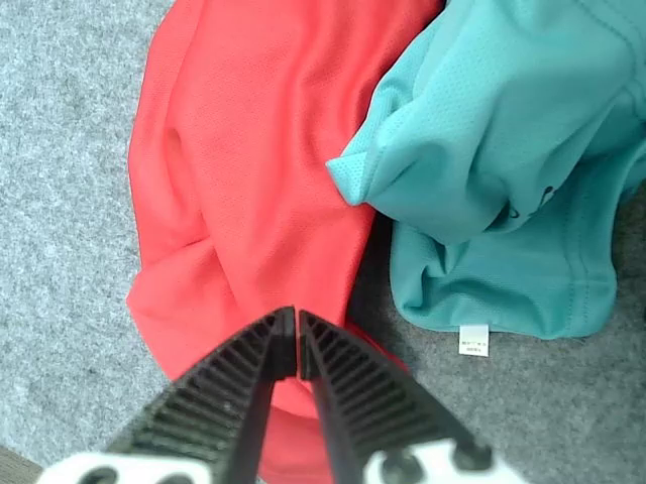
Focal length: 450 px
what depth is the teal shirt at (505,151) at
[A] 5 in [B] 3 in
[A]
checking depth order, the red shirt at (243,171) or the spot at pixel (188,192) nearer the camera?
[A] the red shirt at (243,171) [B] the spot at pixel (188,192)
[A]
depth of the spot at pixel (163,101)
[A] 53 in [B] 9 in [C] 17 in [D] 30 in
[B]
Estimate, in the real 3D scene, the distance from the spot at pixel (284,36) to the teal shirt at (505,151).
[A] 3 in [B] 7 in [C] 2 in [D] 5 in
[D]
Please verify whether the lens is less than 9 in from the spot at pixel (323,343).
[A] Yes [B] No
[A]
